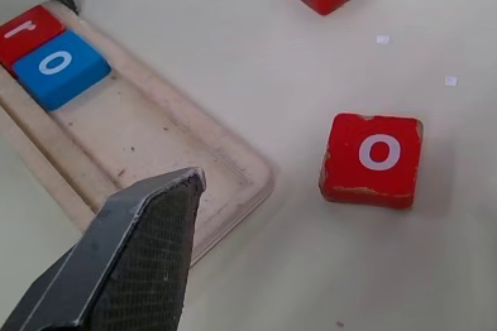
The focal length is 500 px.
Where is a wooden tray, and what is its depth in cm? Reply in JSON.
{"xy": [130, 130], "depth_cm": 19.3}
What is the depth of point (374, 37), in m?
0.200
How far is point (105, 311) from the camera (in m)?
0.061
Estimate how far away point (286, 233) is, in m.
0.158
